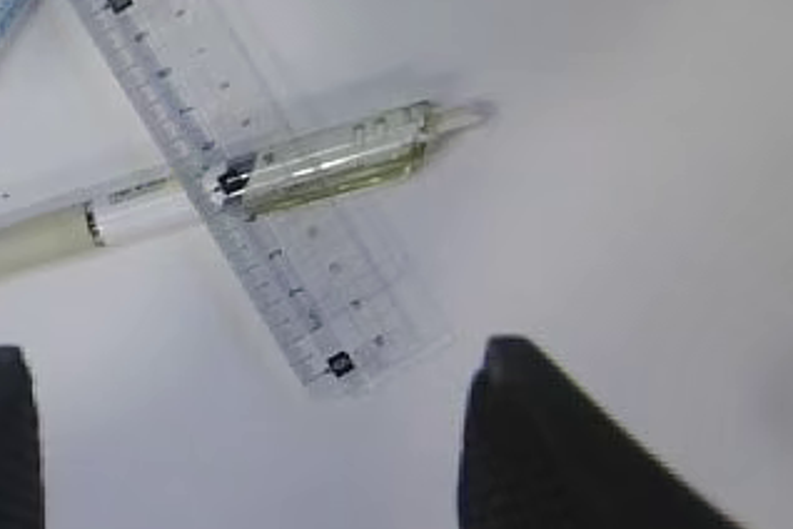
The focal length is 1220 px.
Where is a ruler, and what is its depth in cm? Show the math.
Pixel: (330, 298)
Edge pixels: (139, 114), (243, 49)
Size in pixels = √((243 − 139)² + (114 − 49)²) = 123 px
Physical size ≈ 3.0 cm
Distance from the camera = focal length × physical size / size in pixels = 1220 × 3.0 / 123 = 29.8 cm
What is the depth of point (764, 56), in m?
0.289
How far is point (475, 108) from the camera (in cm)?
29.4
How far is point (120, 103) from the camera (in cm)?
30.0
